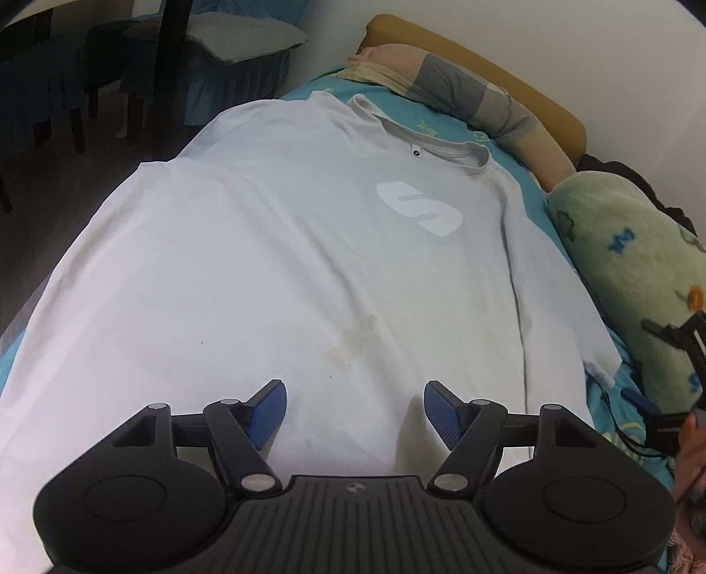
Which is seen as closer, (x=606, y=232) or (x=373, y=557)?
(x=373, y=557)

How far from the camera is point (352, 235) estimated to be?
26.4 centimetres

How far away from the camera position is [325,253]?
0.24 m

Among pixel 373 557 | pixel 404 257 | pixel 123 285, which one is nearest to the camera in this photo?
pixel 373 557

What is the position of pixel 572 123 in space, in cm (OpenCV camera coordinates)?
(74.6, -63.7, 81.7)

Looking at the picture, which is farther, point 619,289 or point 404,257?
point 619,289

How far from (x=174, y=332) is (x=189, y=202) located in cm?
12.1

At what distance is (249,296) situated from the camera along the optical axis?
0.21 metres

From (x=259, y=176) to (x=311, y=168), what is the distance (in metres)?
0.06

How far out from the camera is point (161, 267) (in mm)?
197

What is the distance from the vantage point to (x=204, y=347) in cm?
17.9

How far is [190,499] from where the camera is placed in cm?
5.0

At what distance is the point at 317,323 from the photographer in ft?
0.69

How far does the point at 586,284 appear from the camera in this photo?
0.45 meters

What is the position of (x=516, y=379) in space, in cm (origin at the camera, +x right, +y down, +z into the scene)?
(12.9, 5.7, 24.0)

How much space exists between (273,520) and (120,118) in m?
1.46

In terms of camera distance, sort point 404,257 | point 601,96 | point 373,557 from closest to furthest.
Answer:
1. point 373,557
2. point 404,257
3. point 601,96

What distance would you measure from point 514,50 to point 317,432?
1.24 metres

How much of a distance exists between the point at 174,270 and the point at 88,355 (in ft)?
0.28

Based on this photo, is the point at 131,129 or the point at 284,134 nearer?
the point at 284,134

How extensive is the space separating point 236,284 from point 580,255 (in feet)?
1.70

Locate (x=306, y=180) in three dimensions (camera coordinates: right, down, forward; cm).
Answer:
(-4.7, -11.8, 28.7)

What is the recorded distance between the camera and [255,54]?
1.975 ft
